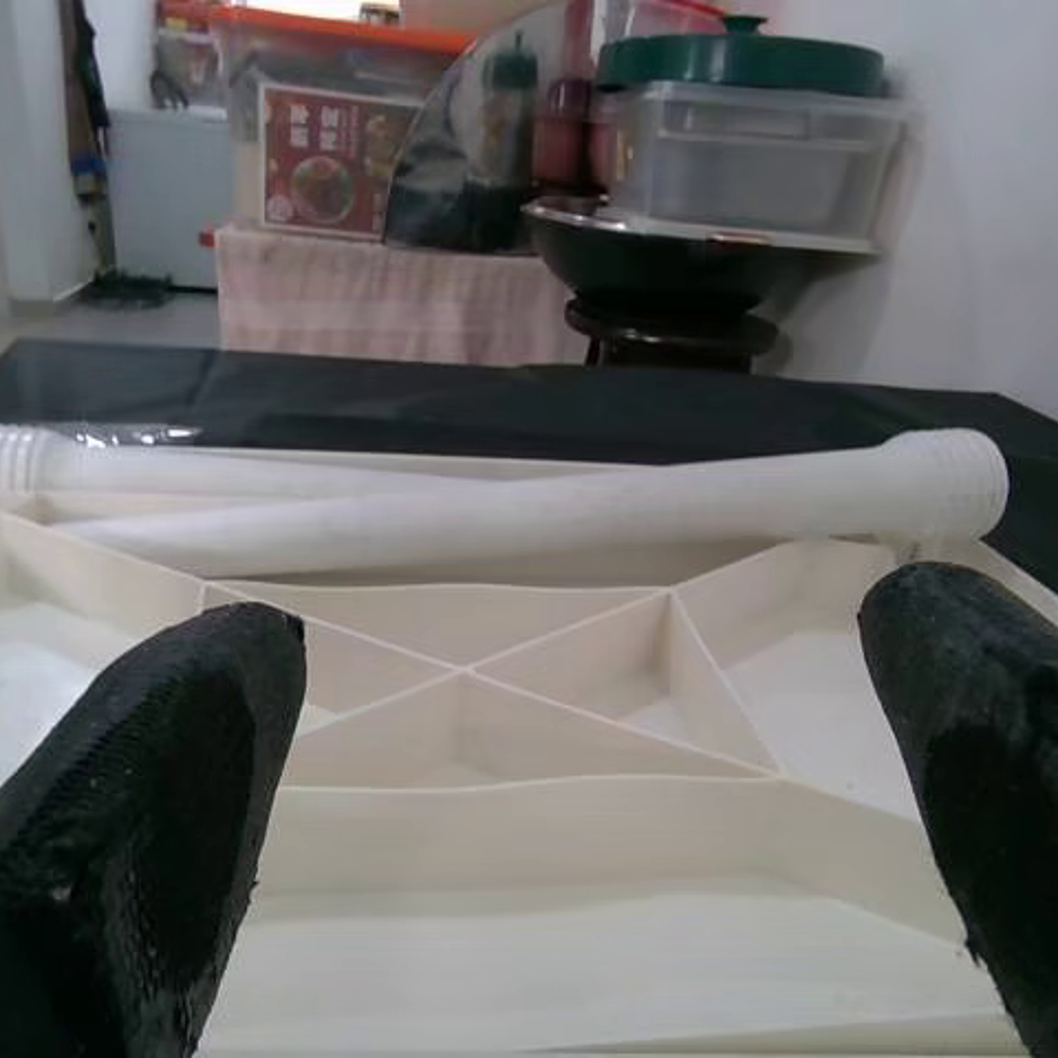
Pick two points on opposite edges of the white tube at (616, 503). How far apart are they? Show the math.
True size ~ 36.1 cm
Edges: (83, 535), (1007, 481)
Size in pixels = sqrt((1007 - 83)**2 + (535 - 481)**2) = 926 px
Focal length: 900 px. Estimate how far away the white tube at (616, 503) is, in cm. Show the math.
Distance from the camera = focal length * true size / size in pixels = 900 * 36.1 / 926 = 35.1 cm
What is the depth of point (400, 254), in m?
1.231
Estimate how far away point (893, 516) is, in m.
0.365
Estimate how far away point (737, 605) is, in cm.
33.3
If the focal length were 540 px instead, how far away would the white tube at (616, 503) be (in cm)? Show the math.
Distance from the camera = focal length * true size / size in pixels = 540 * 36.1 / 926 = 21.1 cm
